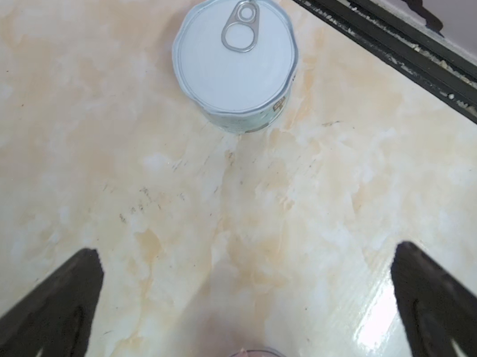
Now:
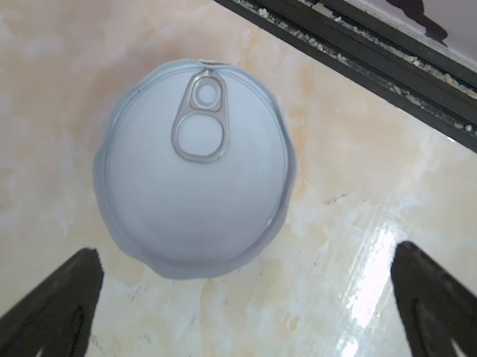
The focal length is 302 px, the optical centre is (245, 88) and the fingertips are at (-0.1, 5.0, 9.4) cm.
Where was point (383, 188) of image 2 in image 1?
[369, 121]
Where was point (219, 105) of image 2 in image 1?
[254, 20]
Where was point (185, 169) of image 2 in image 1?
[228, 54]
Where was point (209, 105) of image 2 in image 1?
[247, 19]
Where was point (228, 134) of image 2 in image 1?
[257, 38]
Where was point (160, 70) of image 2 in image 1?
out of view
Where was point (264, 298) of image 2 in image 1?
[269, 184]
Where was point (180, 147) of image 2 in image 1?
[226, 41]
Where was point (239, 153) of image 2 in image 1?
[263, 49]
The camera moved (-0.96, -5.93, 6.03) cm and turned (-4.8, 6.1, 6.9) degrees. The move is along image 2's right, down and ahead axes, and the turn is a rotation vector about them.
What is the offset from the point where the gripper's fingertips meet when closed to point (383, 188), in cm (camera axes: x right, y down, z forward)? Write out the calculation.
Same point in image 1: (369, 121)
Lens distortion: small
Without the rotation = (369, 121) rotated by (4.8, -6.1, -6.9) degrees = (334, 82)
Parallax in y = 82 − 188 = -106 px
Pixels from centre = 82 − 88 = -6 px
Depth = (focal length × move down − pixels from centre × move ahead) / parallax = (302 × (-5.93) − (-6) × 6.03) / (-106) = (-1790.86 − (-36.18)) / (-106) = -1754.68 / (-106) = 16.6 cm
Right of the camera ≈ 7.6 cm
Down from the camera ≈ 5.1 cm
Offset = (right, down, depth) − fingertips = (7.6, 5.1, 16.6) − (-0.1, 5.0, 9.4) = (7.7, 0.1, 7.2) cm
Would the fingertips close on that exact spot? no
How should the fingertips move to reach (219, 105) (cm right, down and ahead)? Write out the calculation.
Same point in image 1: (254, 20)
Lens distortion: small
Without the rotation = (254, 20) rotated by (4.8, -6.1, -6.9) degrees = (212, -6)
Parallax in y = -6 − 105 = -111 px
Pixels from centre = -6 − 88 = -94 px
Depth = (focal length × move down − pixels from centre × move ahead) / parallax = (302 × (-5.93) − (-94) × 6.03) / (-111) = (-1790.86 − (-566.82)) / (-111) = -1224.04 / (-111) = 11.0 cm
Right of the camera = (x − centre x) × depth / focal length = (219 − 245) × 11.0 / 302 = -0.9 cm
Down from the camera = (y − centre y) × depth / focal length = (105 − 88) × 11.0 / 302 = 0.6 cm
Offset = (right, down, depth) − fingertips = (-0.9, 0.6, 11.0) − (-0.1, 5.0, 9.4) = (-0.8, -4.4, 1.6) cm
Would the fingertips close on that exact spot? no
